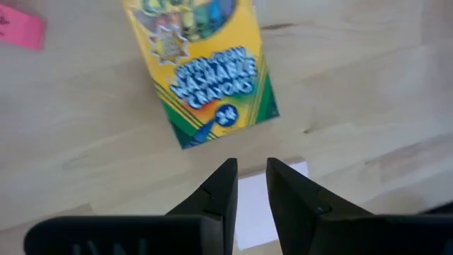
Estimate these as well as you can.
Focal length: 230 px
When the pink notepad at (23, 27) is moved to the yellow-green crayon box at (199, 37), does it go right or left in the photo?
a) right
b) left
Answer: a
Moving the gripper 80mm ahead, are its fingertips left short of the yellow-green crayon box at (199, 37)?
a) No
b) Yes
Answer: a
